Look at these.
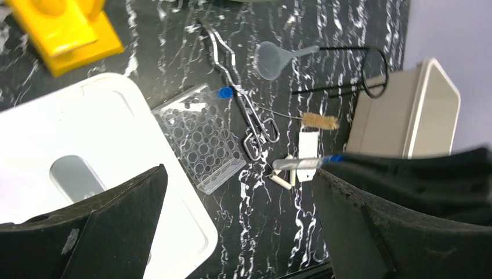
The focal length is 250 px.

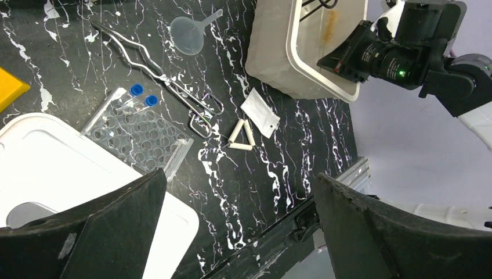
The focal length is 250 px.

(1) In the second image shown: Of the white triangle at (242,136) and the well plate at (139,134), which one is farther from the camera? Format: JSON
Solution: {"value": "white triangle"}
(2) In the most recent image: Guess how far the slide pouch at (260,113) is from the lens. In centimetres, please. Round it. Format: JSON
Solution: {"value_cm": 53}
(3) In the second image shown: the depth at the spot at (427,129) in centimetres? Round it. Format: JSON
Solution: {"value_cm": 67}
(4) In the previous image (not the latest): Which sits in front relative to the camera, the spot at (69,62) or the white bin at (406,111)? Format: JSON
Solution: {"value": "spot at (69,62)"}
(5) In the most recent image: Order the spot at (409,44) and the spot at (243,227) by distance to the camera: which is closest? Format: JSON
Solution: {"value": "spot at (409,44)"}
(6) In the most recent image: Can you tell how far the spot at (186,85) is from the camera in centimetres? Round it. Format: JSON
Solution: {"value_cm": 42}
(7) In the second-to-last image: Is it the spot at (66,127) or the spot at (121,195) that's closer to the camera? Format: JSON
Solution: {"value": "spot at (121,195)"}
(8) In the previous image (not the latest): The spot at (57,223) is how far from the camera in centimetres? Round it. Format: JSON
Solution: {"value_cm": 7}
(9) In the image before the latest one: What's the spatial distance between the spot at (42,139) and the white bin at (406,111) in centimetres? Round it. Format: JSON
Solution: {"value_cm": 57}
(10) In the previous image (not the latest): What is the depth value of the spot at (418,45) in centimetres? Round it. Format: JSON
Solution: {"value_cm": 71}
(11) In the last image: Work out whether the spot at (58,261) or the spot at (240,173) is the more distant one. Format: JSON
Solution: {"value": "spot at (240,173)"}
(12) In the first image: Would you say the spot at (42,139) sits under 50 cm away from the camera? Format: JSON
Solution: {"value": true}
